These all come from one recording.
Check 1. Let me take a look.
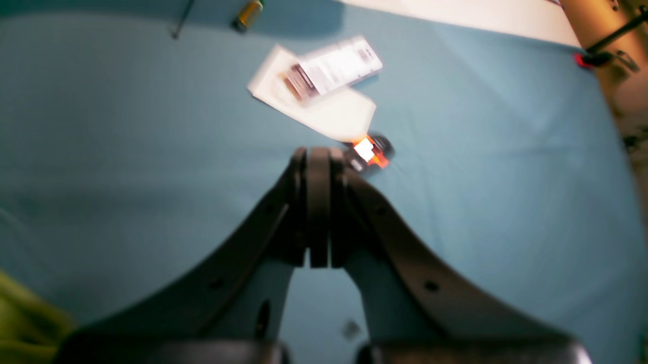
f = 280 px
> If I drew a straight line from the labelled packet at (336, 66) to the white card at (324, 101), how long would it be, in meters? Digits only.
0.046
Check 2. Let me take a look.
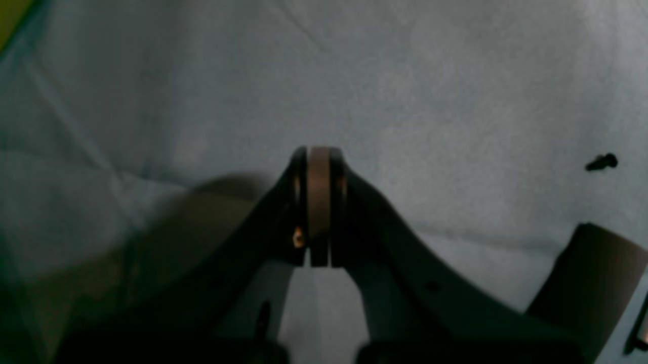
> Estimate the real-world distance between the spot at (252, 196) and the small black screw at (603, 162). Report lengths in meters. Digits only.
0.212
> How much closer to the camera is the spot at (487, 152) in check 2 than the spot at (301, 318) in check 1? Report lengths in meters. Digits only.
0.094
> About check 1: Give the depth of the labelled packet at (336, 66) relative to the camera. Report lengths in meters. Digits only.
0.331
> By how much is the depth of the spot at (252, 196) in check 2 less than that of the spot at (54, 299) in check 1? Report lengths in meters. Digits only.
0.045
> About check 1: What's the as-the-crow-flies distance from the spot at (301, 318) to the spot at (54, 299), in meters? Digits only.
0.185
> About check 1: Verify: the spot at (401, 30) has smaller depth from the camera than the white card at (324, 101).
No.
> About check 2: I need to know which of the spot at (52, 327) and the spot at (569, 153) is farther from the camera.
spot at (569, 153)
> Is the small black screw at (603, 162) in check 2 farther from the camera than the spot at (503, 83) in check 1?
No.
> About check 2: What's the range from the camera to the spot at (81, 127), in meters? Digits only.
0.137
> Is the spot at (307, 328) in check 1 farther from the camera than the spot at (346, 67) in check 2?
Yes.
